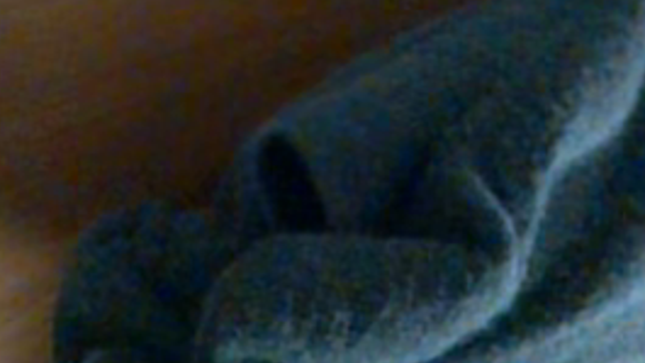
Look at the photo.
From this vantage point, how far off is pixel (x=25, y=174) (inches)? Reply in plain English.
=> Looks like 3.4 inches.
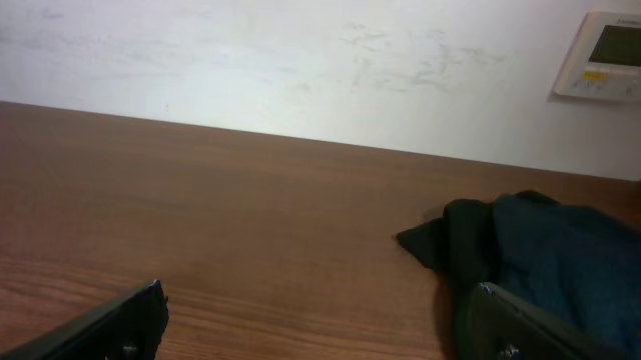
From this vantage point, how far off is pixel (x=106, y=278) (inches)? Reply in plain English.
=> Looks like 11.8 inches.
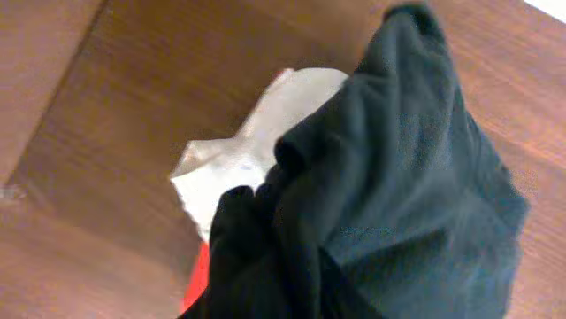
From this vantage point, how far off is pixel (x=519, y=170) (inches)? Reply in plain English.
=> Looks like 12.4 inches.
